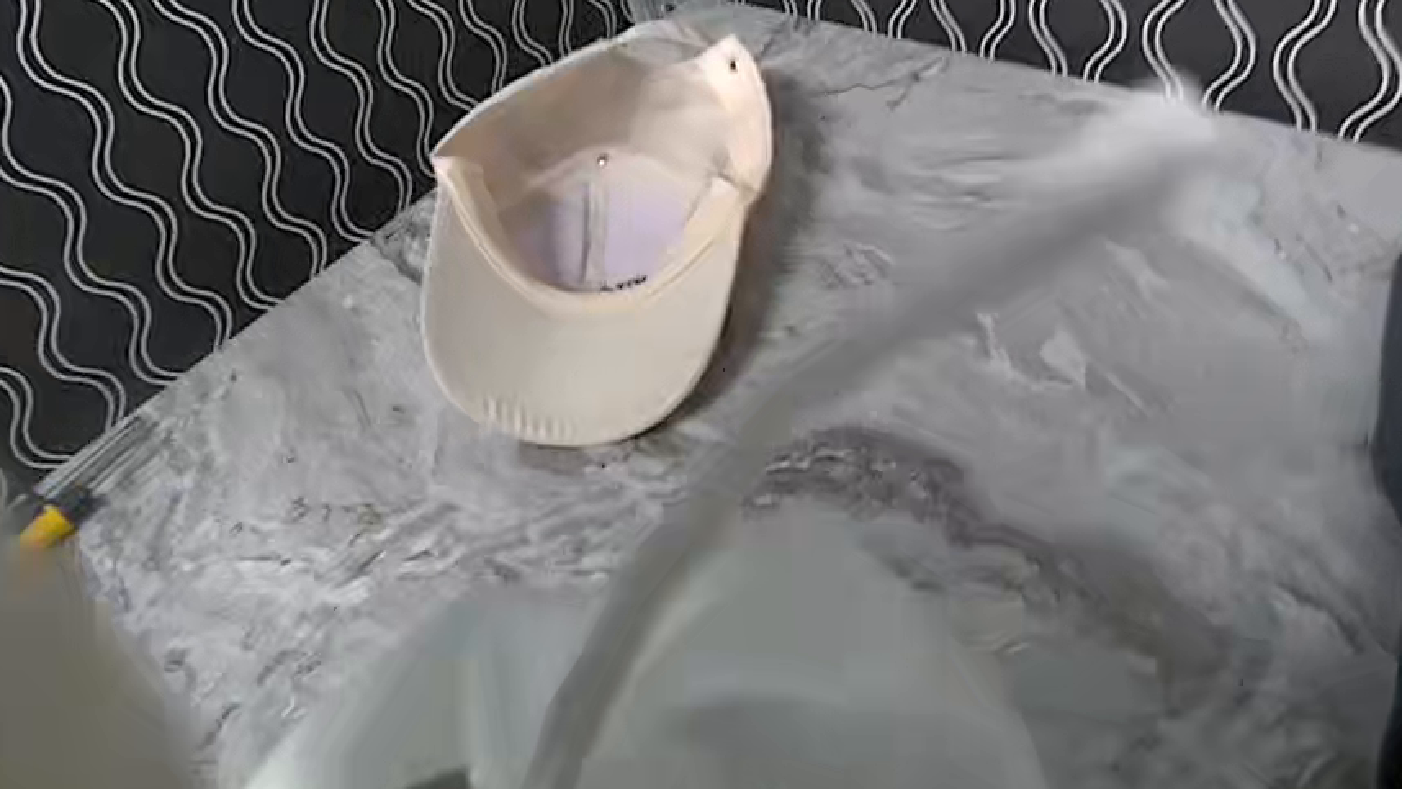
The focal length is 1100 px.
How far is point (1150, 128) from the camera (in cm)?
70.3
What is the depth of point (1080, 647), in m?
0.449
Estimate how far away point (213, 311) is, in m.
0.792
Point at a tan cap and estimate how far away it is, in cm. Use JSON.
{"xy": [601, 174], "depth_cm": 75.6}
